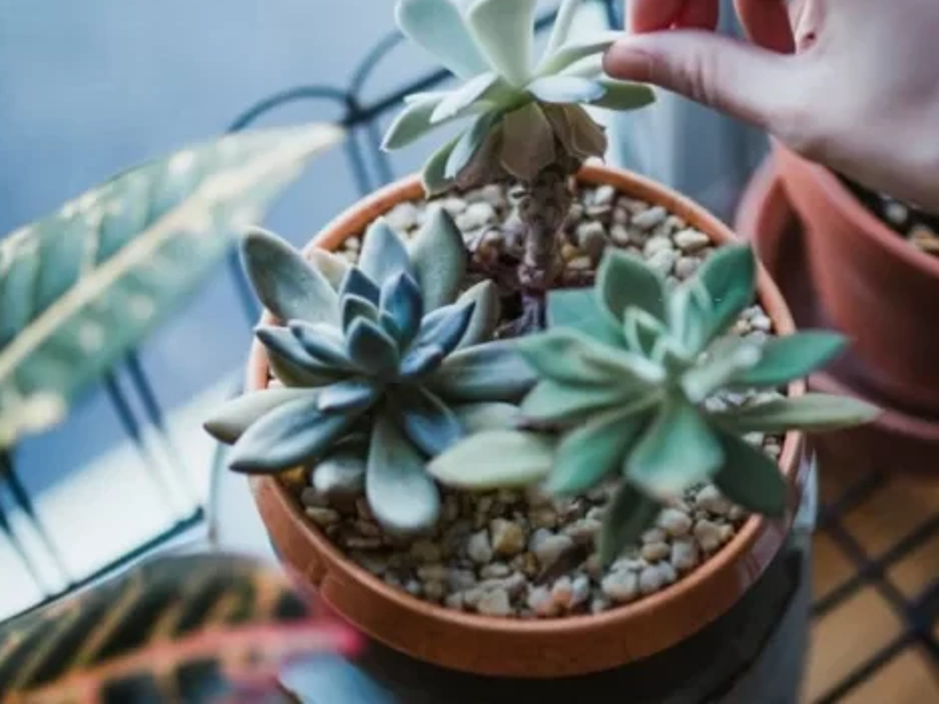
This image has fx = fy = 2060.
Estimate the distance that separates the point at (277, 273) and the succulent plant at pixel (655, 398). I need it in centimetres. Just the number. Answer: 12.3
Estimate the distance that separates the terracotta pot at pixel (540, 634) and the point at (614, 412). I need it in centimetres. Just the number. Answer: 7.6
Estimate the distance that separates the point at (645, 299) and the point at (458, 558). I need it in centimetres. Just the number. Answer: 10.0
How far does the succulent plant at pixel (655, 398) lie from the point of view of this shot in centimetres? Just the number. Answer: 48.3
Camera distance of the terracotta pot at pixel (540, 634) in centimetres? Just the number. Answer: 52.4
